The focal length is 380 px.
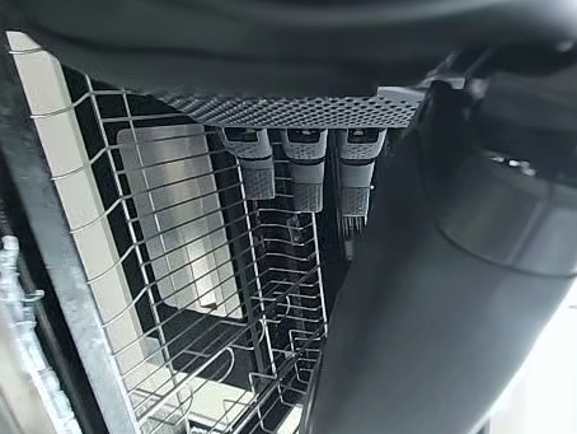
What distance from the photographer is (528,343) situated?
6.0cm

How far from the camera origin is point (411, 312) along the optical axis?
0.061m

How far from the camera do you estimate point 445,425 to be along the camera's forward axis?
0.074 metres

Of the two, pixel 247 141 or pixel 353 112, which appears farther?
pixel 247 141

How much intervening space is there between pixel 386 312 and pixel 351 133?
89 millimetres

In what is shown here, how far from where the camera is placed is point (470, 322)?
0.059 m

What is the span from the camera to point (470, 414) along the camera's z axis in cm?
7.0

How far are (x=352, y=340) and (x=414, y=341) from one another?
0.039 feet

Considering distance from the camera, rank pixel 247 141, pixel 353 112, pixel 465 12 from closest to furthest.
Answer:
pixel 465 12 → pixel 353 112 → pixel 247 141

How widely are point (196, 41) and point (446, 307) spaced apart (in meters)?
0.054

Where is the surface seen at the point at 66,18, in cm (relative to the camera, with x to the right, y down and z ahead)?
(-2.9, -2.7, 5.5)

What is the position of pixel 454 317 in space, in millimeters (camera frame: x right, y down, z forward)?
(27, 16, 59)

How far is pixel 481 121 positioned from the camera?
52 mm

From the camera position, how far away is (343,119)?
10.9 cm

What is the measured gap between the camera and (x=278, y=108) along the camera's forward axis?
0.101 metres

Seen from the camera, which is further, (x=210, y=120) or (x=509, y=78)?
(x=210, y=120)

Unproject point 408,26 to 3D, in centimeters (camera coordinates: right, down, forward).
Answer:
(1.5, -2.4, 4.6)

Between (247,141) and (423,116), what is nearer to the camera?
(423,116)

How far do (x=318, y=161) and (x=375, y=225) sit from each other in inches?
4.20

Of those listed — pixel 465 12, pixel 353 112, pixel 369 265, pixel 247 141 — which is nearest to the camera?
pixel 465 12

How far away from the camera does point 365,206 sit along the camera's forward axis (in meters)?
0.194
